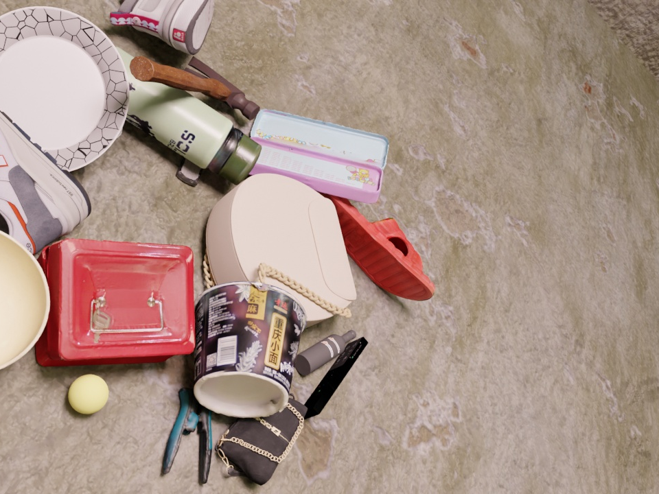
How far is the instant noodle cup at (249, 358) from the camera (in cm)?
71.8
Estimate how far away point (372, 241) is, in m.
0.94
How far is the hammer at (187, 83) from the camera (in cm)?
81.6
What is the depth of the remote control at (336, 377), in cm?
85.3
